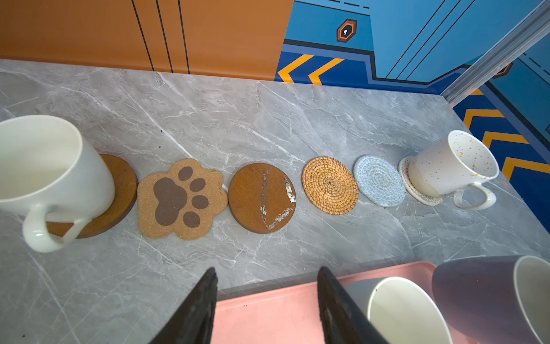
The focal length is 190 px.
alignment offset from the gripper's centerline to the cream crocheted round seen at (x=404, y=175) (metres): right: 0.28 and down: 0.10
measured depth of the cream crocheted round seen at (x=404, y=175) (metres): 0.39
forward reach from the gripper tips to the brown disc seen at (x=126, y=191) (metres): 0.17
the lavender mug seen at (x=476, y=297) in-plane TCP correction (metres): right: 0.22 and down: 0.12
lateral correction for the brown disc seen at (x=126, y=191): left
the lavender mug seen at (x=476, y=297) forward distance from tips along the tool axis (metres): 0.06
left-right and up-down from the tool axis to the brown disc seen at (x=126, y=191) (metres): left: 0.19 and down: 0.06
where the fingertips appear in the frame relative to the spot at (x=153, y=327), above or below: above
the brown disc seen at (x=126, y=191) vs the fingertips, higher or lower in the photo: higher
